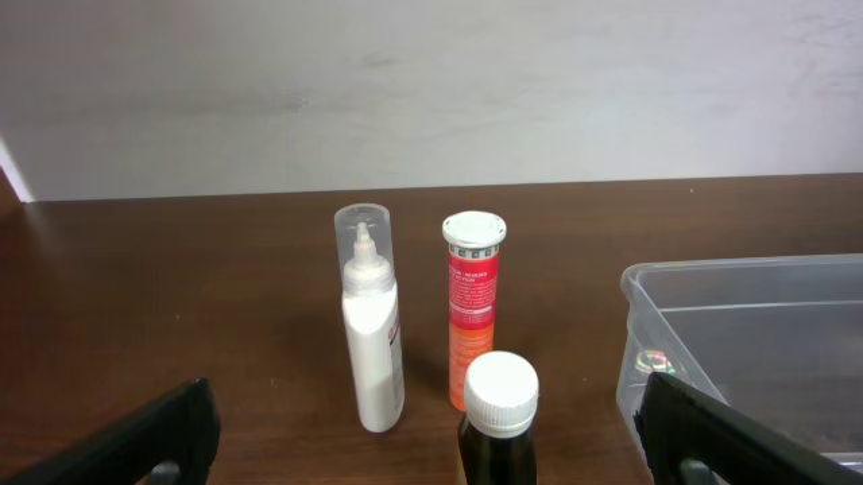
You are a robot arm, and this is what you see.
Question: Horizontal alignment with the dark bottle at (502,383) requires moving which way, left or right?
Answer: Right

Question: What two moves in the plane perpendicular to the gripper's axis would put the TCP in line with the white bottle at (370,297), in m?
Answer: 0.034 meters left and 0.061 meters down

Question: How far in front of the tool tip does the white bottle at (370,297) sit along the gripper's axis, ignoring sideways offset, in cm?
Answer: 13.4 centimeters

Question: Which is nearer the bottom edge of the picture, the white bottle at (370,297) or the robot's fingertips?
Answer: The robot's fingertips

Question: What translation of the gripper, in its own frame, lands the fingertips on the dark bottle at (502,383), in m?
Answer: 0.029 meters right, 0.055 meters down and 0.062 meters forward

